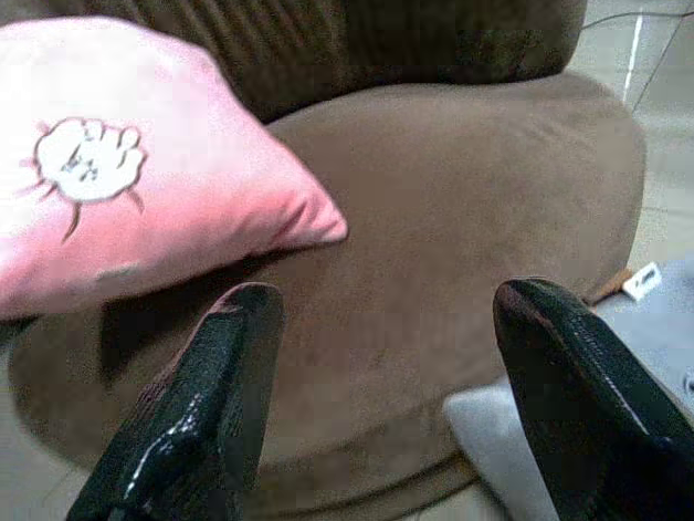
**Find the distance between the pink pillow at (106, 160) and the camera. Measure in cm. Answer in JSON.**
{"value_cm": 33}

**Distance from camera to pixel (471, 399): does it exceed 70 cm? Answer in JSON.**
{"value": false}

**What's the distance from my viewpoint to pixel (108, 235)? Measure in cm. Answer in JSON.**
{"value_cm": 31}

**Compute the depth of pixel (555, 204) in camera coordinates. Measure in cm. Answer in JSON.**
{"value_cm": 41}

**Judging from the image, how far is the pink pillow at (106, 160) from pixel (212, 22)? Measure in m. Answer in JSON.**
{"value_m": 0.41}

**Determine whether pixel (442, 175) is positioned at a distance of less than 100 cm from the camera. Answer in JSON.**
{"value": true}

